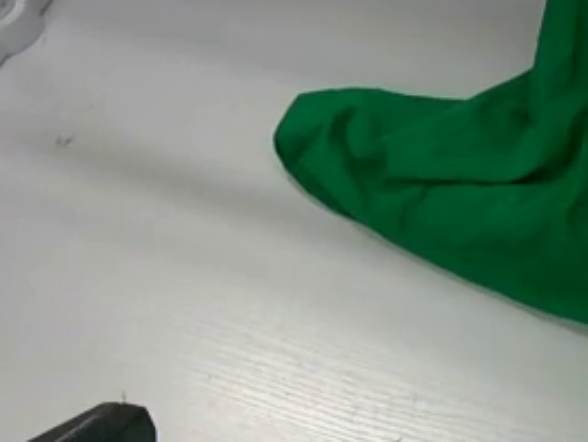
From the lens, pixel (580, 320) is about 499 millimetres away.
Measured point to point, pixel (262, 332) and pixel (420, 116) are 187 millimetres apart.
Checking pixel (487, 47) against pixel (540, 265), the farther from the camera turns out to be pixel (487, 47).
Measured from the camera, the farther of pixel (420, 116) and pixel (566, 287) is pixel (420, 116).
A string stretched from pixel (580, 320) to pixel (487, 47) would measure 252 millimetres.
